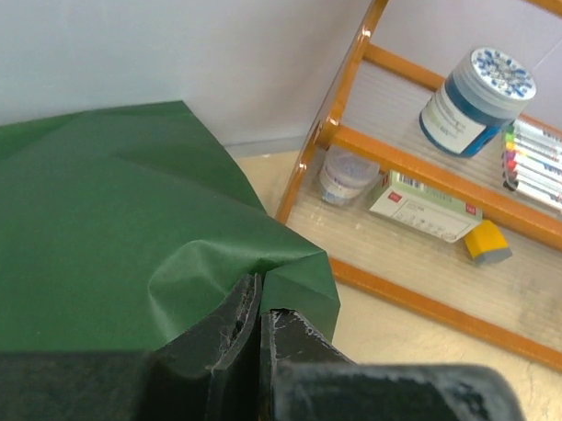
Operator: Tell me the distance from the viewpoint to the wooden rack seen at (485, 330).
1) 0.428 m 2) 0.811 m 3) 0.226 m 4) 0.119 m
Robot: 1
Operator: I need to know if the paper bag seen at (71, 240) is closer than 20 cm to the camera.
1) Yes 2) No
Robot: 2
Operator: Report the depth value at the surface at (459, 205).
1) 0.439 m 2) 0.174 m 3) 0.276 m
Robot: 1
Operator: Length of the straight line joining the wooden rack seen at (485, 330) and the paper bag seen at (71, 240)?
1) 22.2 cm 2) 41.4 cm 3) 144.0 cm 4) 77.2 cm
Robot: 2
